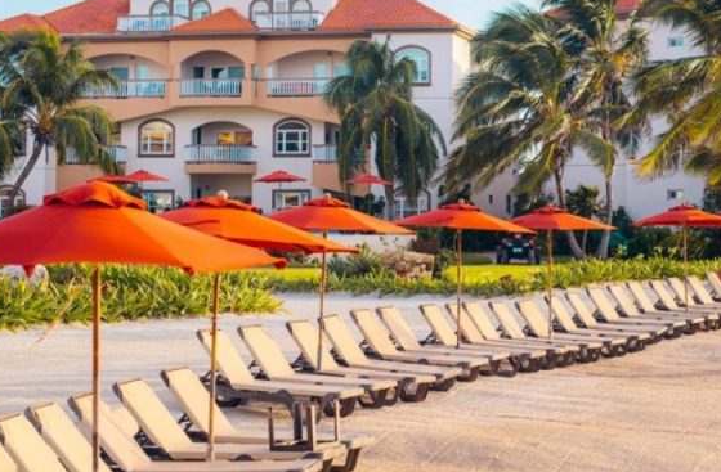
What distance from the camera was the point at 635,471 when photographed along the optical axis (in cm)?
971

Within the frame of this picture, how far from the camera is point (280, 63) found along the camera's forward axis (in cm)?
5289

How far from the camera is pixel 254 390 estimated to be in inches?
433

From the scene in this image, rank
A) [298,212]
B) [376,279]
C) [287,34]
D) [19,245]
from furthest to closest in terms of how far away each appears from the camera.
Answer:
[287,34] → [376,279] → [298,212] → [19,245]

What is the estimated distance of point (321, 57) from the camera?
2059 inches

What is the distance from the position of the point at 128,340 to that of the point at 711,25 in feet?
57.5

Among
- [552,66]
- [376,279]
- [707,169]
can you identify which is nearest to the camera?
[376,279]

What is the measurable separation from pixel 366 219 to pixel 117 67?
4058cm

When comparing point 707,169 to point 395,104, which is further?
point 395,104

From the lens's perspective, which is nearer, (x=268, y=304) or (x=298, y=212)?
(x=298, y=212)

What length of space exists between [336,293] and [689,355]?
9305 millimetres

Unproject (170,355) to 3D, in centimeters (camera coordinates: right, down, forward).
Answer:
(-221, 139, 1598)

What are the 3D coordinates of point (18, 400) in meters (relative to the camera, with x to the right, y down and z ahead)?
(-3.04, 1.46, 12.31)

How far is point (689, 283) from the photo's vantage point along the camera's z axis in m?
23.4

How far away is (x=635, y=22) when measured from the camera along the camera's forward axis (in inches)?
1482

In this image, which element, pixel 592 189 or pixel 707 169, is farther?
pixel 592 189

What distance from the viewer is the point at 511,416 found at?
12.1 metres

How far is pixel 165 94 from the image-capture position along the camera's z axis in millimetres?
52505

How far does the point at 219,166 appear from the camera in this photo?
5164 cm

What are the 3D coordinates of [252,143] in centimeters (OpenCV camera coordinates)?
(-416, -360, 5255)

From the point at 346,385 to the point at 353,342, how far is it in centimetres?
222

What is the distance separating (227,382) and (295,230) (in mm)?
1562

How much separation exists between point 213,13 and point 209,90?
11.4 ft
